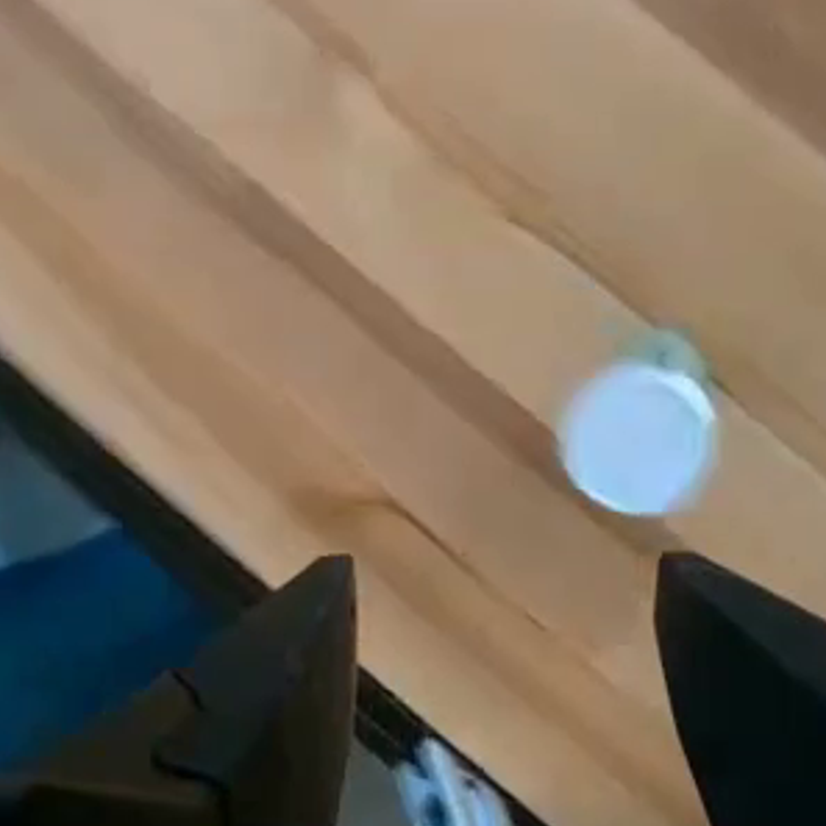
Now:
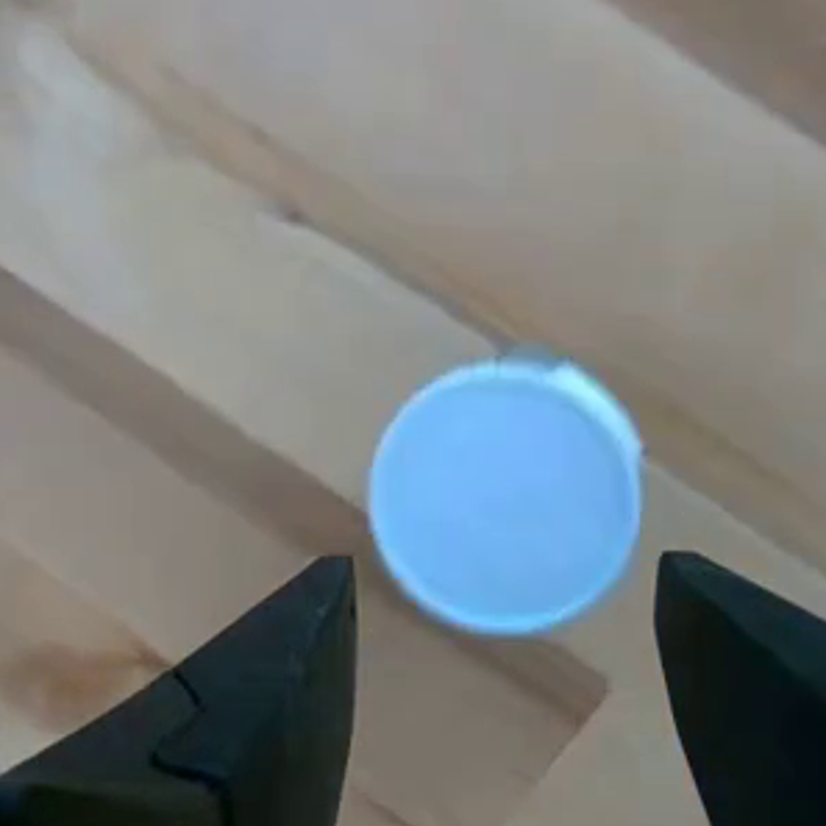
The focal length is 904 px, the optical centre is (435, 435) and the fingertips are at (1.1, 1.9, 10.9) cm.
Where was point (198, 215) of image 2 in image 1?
[453, 214]
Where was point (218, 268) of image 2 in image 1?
[463, 251]
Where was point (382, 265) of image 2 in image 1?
[572, 258]
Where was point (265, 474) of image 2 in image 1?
[480, 392]
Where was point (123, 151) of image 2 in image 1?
[405, 167]
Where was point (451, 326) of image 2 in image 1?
[617, 306]
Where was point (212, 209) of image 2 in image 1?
[462, 212]
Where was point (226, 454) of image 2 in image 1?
[456, 377]
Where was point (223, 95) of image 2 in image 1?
[483, 139]
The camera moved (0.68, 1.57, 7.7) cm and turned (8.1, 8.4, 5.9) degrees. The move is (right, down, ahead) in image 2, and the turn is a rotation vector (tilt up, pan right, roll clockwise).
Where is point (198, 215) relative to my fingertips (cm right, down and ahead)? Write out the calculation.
Match in image 1: (453, 214)
Lens distortion: small
Corrected for the turn = (453, 214) rotated by (-8.1, -8.4, -5.9) degrees = (305, 350)
Parallax in y = 350 - 215 = 135 px
Pixels from centre = 350 - 435 = -85 px
Depth = (focal length · move down - pixels from centre · move ahead) / parallax = (904 · 1.57 - (-85) · 7.7) / 135 = (1419.28 - (-654.5)) / 135 = 2073.78 / 135 = 15.4 cm
Right of the camera = (x - centre x) · depth / focal length = (198 - 435) · 15.4 / 904 = -4.0 cm
Down from the camera = (y - centre y) · depth / focal length = (215 - 435) · 15.4 / 904 = -3.7 cm
From the fingertips = (right, down, depth) - fingertips = (-4.0, -3.7, 15.4) - (1.1, 1.9, 10.9) = (-5.1, -5.6, 4.5) cm
Is that point where the fingertips would close? no
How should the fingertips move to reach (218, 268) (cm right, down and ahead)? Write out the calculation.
Match in image 1: (463, 251)
Lens distortion: small
Corrected for the turn = (463, 251) rotated by (-8.1, -8.4, -5.9) degrees = (318, 385)
Parallax in y = 385 - 268 = 117 px
Pixels from centre = 385 - 435 = -50 px
Depth = (focal length · move down - pixels from centre · move ahead) / parallax = (904 · 1.57 - (-50) · 7.7) / 117 = (1419.28 - (-385)) / 117 = 1804.28 / 117 = 15.4 cm
Right of the camera = (x - centre x) · depth / focal length = (218 - 435) · 15.4 / 904 = -3.7 cm
Down from the camera = (y - centre y) · depth / focal length = (268 - 435) · 15.4 / 904 = -2.8 cm
From the fingertips = (right, down, depth) - fingertips = (-3.7, -2.8, 15.4) - (1.1, 1.9, 10.9) = (-4.8, -4.7, 4.5) cm
Is that point where the fingertips would close? no
